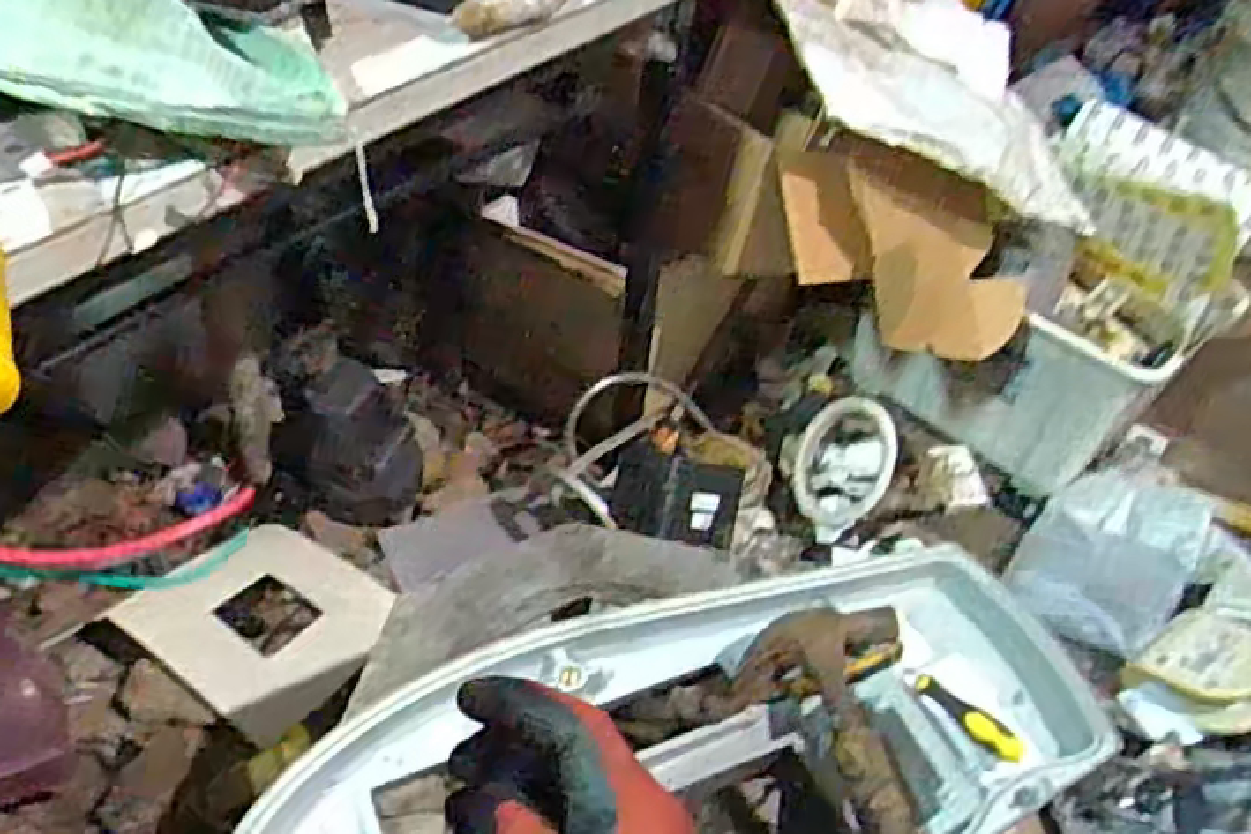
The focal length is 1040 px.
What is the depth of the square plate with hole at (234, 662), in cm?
122.1
